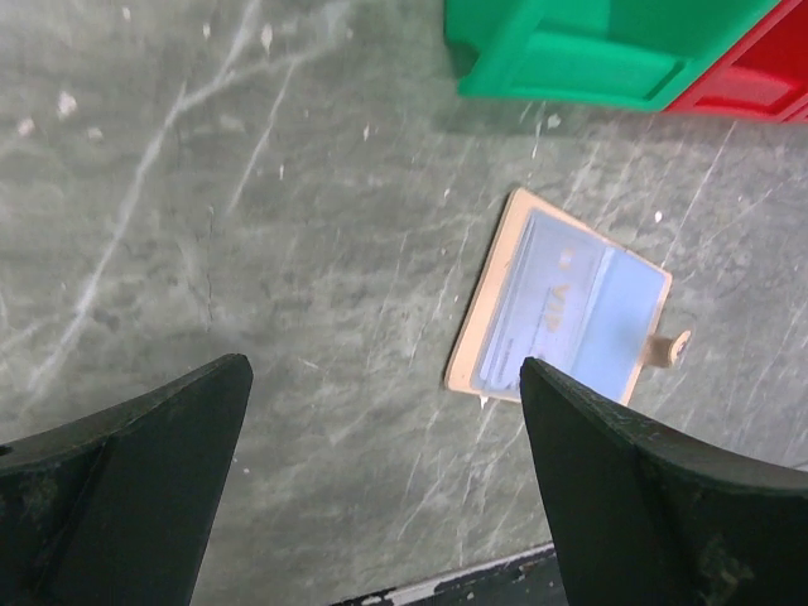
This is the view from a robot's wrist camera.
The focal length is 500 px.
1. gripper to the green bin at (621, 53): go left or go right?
right
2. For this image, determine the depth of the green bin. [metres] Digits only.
0.198
